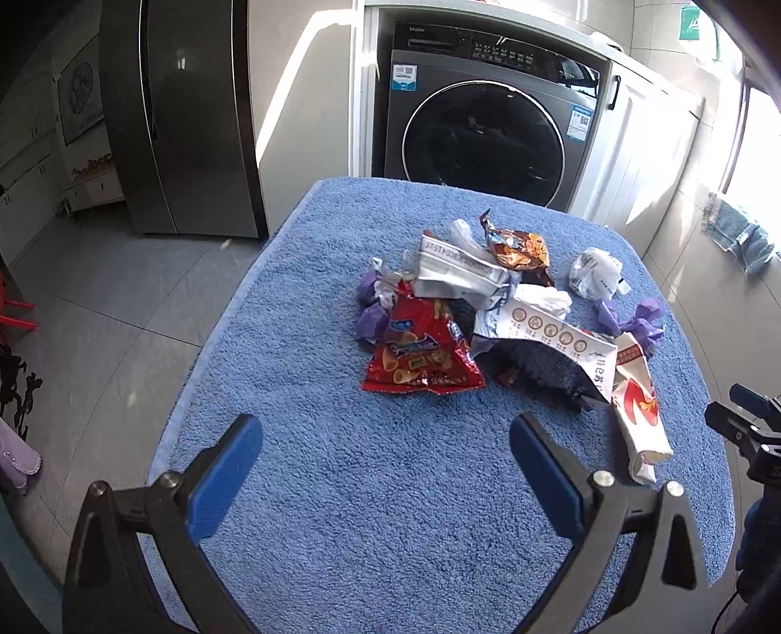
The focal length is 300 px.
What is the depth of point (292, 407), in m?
0.20
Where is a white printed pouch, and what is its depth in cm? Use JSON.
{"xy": [551, 336], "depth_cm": 20.4}
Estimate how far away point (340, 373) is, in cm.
22.3
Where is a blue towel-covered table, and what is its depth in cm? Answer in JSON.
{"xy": [341, 512], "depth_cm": 15.6}
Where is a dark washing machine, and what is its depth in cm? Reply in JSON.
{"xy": [488, 131], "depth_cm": 65.9}
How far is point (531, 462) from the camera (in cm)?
8.8
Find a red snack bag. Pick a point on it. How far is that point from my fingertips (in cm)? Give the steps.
Where the fingertips would meet: at (386, 406), depth: about 13.1 cm
Red snack bag: at (420, 356), depth: about 20.7 cm
Ahead = object depth - fingertip depth = 20.7 - 13.1 = 7.6 cm
Right of the fingertips: about 2.3 cm
Down from the fingertips: about -1.6 cm
Distance = sqrt(ahead^2 + right^2 + down^2) = sqrt(7.6^2 + 2.3^2 + (-1.6)^2) = 8.1 cm
